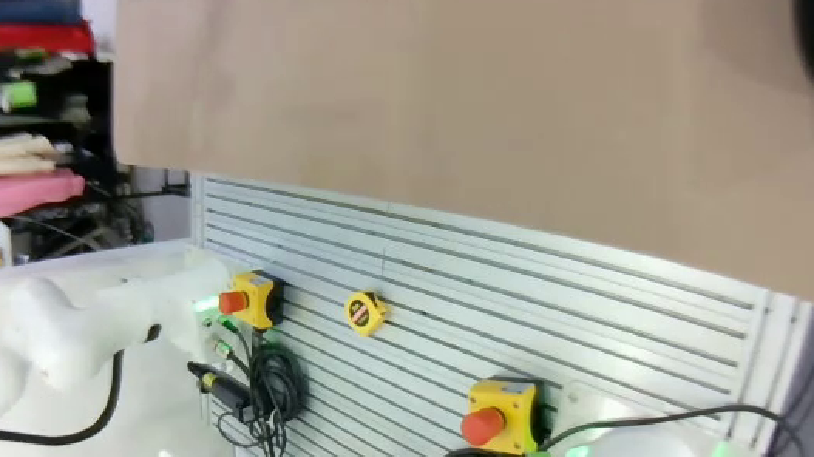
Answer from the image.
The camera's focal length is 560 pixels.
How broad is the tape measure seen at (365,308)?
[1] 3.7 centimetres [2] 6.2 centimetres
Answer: [2]
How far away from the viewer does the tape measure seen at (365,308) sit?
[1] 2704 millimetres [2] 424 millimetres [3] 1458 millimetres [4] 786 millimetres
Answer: [4]
